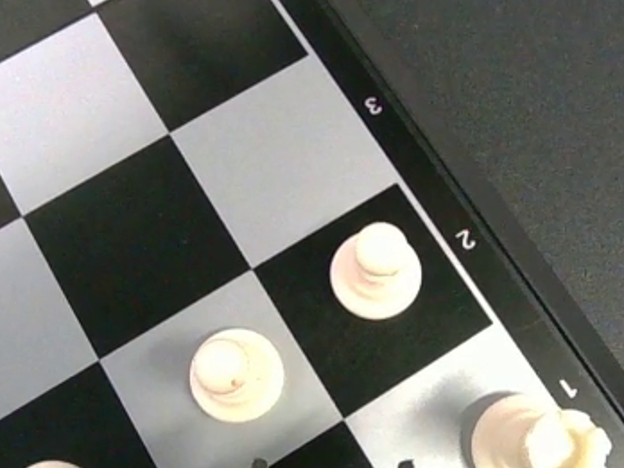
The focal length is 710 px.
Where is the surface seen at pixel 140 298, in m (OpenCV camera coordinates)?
(-0.031, 0.012, 0.128)

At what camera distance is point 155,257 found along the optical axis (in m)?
0.130

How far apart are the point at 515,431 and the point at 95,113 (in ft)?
0.316

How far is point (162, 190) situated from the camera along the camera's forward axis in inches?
5.26

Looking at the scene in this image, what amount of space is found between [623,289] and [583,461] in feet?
0.194

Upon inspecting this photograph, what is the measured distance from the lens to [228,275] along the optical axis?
0.421 feet

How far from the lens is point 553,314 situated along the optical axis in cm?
12.5

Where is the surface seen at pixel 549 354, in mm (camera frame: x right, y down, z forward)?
(42, 21, 122)

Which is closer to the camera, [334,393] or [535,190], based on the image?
[334,393]

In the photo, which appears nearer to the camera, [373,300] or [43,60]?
[373,300]

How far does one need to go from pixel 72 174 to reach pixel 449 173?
0.234ft

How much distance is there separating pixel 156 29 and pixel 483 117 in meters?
0.070

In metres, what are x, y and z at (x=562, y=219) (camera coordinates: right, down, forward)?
(0.052, -0.003, 0.145)

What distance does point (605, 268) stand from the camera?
142 mm

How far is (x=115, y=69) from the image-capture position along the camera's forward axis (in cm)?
14.1

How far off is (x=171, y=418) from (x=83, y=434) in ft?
0.051

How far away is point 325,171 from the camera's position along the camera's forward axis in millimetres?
134

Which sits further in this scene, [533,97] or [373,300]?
[533,97]

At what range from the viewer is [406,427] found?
0.120 m

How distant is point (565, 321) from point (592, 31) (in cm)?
7.1

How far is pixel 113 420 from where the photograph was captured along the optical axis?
12.2cm
